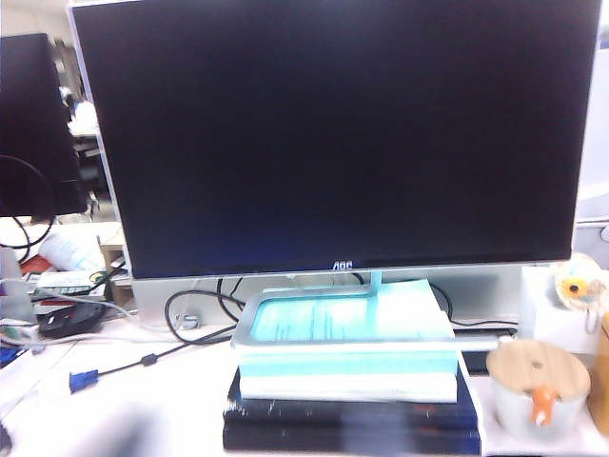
the point at (x=590, y=207) or the monitor @ (x=333, y=134) in front: The monitor @ (x=333, y=134)
the point at (x=540, y=233) or the point at (x=492, y=43) in front: The point at (x=492, y=43)
the monitor @ (x=333, y=134) ↔ the point at (x=284, y=148) distance: 5.7cm
the point at (x=284, y=148) distance from viewpoint: 47.9cm
